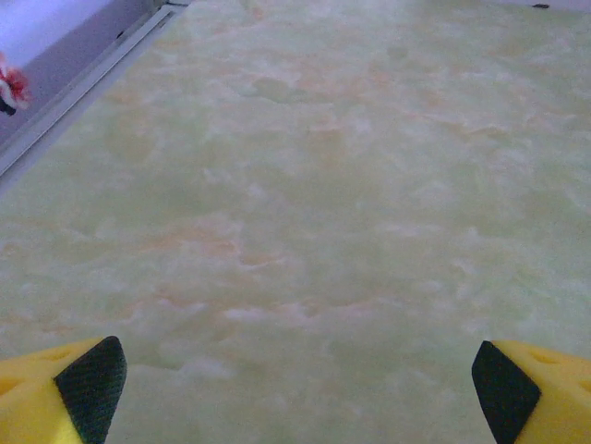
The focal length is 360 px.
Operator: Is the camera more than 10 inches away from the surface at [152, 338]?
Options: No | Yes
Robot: No
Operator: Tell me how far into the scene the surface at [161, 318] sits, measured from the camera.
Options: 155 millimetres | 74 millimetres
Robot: 155 millimetres
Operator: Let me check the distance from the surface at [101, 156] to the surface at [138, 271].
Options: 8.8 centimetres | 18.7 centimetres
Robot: 8.8 centimetres
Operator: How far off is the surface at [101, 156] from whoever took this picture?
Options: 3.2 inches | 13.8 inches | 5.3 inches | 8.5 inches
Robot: 8.5 inches
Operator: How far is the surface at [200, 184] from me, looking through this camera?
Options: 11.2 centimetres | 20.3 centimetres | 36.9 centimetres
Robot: 20.3 centimetres
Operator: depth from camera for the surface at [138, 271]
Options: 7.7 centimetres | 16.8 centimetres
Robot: 16.8 centimetres
